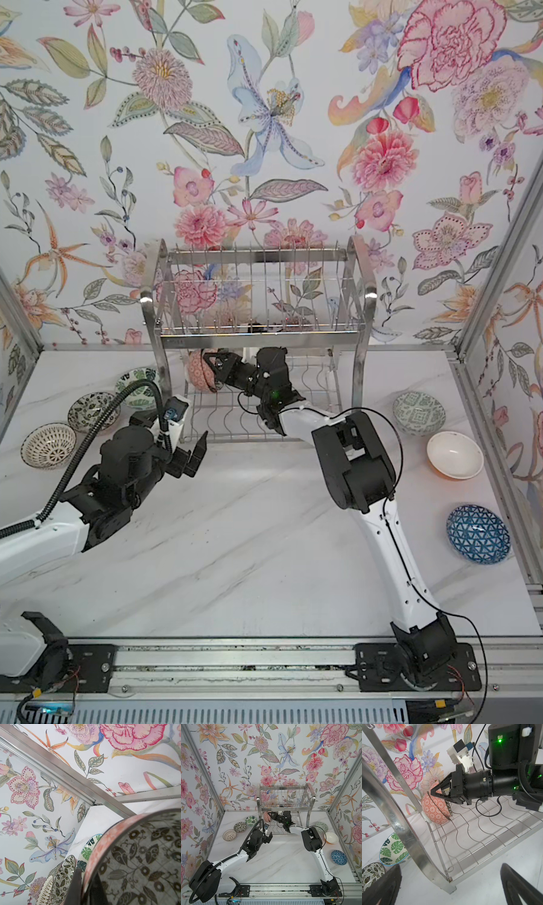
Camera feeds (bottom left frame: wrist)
When you look at this photo, can you tell me which of the two, the spot at (34,903) or the spot at (178,735), is positioned farther away from the camera that took it? The spot at (34,903)
From the spot at (62,847), how far is the spot at (140,787) (cm)? Approx. 44.9 cm
Give the 3D distance separating the spot at (178,735) and the spot at (34,903). Give it in cm. Approx. 73.3 cm
Check whether the spot at (44,903) lies at a greater depth than the spot at (62,847). Reply YES or NO. NO
Could you estimate how far the spot at (115,904) is from the camera (cm)? Approx. 11.4 cm
What's the camera's distance to the spot at (140,787) (cm)? Approx. 35.1 cm
How far from the spot at (44,903) is the spot at (168,796) (cm)? Approx. 47.2 cm
